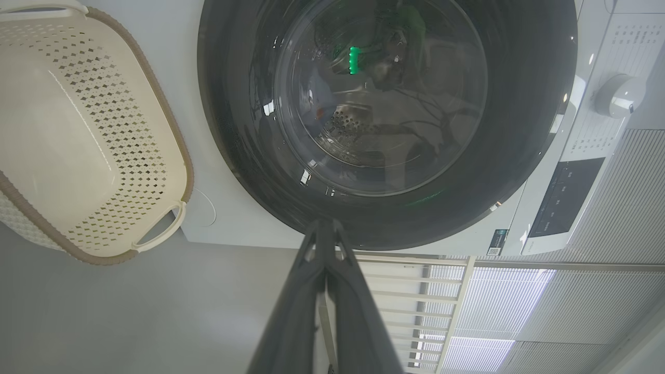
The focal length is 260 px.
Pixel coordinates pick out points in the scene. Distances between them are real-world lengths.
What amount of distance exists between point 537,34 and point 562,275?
70.8cm

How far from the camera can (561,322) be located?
743 mm

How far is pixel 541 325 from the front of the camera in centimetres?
76.2

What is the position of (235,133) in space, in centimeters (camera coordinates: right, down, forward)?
(-14.2, -7.0, 36.2)

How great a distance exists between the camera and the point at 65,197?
1.183 feet

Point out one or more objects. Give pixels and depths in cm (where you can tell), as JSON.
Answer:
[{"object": "door", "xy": [519, 130], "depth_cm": 30.7}, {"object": "control knob", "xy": [619, 96]}]

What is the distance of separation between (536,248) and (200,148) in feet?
2.052

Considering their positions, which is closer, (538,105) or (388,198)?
(538,105)

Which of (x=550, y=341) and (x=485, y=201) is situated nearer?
(x=485, y=201)

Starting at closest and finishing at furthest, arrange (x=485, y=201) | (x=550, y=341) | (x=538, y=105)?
(x=538, y=105) → (x=485, y=201) → (x=550, y=341)

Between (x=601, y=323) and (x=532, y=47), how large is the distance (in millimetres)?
956

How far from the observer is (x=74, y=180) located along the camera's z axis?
1.224 ft

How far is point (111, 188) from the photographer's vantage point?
0.428 m

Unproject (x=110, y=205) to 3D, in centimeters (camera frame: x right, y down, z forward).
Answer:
(-38.3, 4.1, 41.7)

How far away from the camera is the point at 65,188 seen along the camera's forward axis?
1.184 ft

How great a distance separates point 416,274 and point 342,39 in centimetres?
53.5

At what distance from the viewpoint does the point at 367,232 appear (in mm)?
413

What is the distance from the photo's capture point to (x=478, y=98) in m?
0.321
